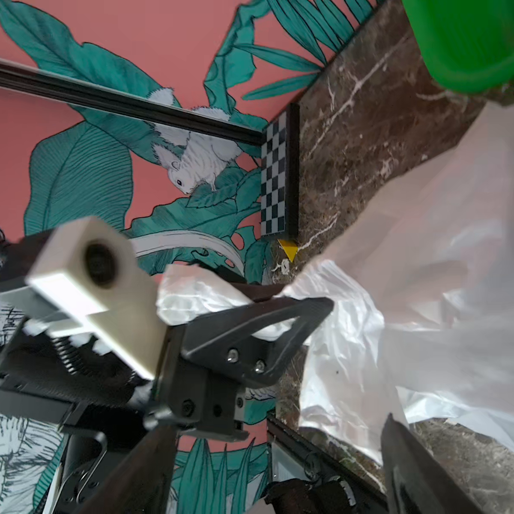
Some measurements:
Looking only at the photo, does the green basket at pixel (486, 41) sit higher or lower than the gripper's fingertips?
Higher.
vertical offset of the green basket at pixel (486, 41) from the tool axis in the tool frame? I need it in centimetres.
Up: 14.7 centimeters.
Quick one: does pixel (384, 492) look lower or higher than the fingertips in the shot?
Lower.
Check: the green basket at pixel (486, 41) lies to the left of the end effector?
No.
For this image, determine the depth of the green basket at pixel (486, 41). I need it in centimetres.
29.9 centimeters.
